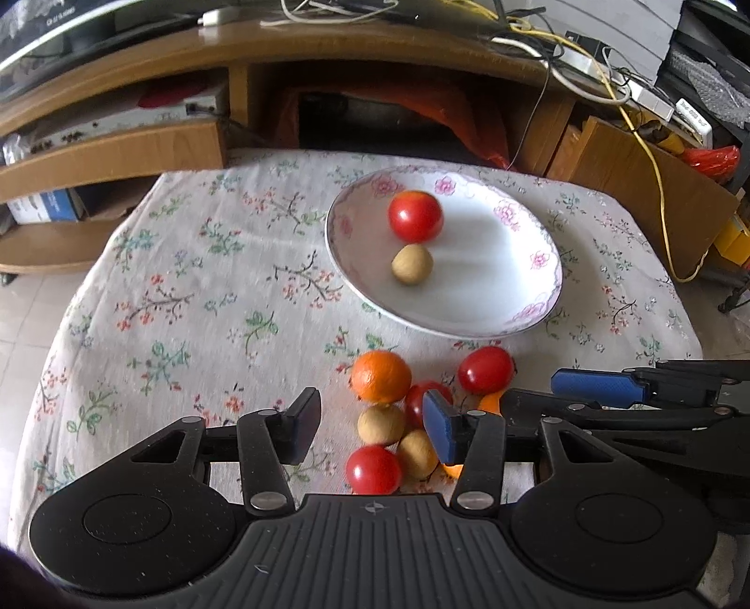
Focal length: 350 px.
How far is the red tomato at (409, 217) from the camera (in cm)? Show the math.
Physical size ≈ 4.2 cm
Endpoints: (388, 217), (443, 217)
Size in the image = 443 − 388 = 55 px
Distance from the camera = focal length × physical size / size in the image = 350 × 4.2 / 55 = 26.7 cm
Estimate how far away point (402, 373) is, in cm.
19.0
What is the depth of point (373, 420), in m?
0.181
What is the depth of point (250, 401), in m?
0.195
